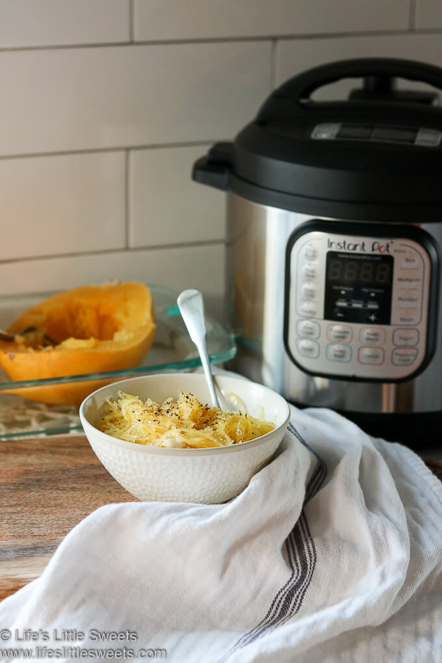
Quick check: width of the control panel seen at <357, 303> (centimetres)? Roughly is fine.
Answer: 14 cm
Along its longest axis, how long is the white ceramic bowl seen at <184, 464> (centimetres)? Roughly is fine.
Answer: 14 cm
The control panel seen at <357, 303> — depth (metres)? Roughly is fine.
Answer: 1.01 m
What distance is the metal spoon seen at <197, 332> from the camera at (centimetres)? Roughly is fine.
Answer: 97 cm
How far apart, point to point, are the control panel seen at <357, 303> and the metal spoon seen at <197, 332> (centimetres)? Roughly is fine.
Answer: 14 cm
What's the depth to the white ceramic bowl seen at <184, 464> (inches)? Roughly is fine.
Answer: 34 in
